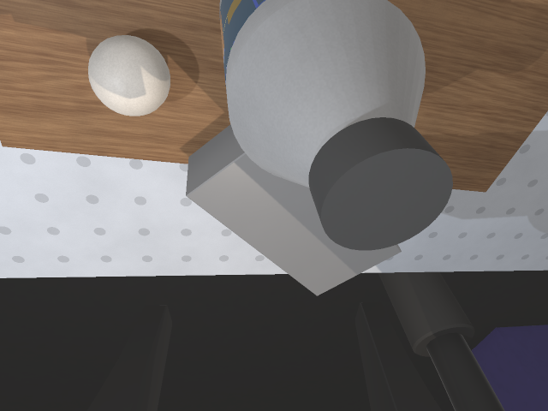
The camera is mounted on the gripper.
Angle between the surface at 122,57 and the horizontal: 48°
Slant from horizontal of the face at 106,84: 25°
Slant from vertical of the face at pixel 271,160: 30°
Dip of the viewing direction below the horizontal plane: 48°
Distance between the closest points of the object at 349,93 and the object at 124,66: 0.03 meters
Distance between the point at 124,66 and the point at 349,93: 0.14 meters
